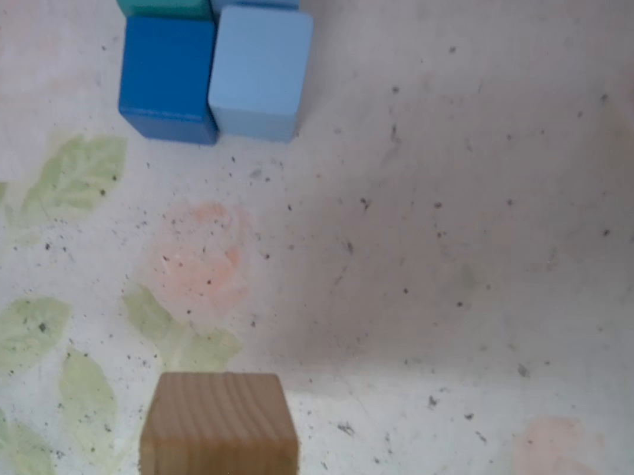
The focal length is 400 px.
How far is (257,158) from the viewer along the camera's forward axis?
16.2 centimetres

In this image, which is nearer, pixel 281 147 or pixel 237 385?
pixel 237 385

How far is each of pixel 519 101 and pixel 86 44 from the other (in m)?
0.168

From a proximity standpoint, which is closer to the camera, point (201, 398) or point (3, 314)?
point (201, 398)

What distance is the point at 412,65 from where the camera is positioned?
0.560 feet

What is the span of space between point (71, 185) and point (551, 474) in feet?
0.725

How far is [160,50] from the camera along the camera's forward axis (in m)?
0.130

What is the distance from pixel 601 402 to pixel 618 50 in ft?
0.388

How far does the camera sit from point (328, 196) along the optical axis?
165 mm

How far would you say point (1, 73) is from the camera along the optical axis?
0.497 ft

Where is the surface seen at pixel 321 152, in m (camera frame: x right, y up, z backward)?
(0.000, 0.030, -0.165)

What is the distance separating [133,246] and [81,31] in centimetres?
8.5

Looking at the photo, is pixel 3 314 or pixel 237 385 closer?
pixel 237 385

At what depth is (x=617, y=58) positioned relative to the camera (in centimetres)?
17.8

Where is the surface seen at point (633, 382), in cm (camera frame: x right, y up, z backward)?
(11.3, -5.2, -17.5)

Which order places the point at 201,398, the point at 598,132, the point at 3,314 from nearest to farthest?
the point at 201,398
the point at 3,314
the point at 598,132

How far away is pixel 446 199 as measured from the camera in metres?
0.170

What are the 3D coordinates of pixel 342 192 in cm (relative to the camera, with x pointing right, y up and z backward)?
(0.8, 1.5, -16.6)

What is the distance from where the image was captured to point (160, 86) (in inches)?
5.11

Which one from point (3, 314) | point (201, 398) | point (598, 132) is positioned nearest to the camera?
point (201, 398)

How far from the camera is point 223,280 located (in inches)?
6.23

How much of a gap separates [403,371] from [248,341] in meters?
0.062

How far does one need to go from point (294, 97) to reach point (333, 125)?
0.034 metres
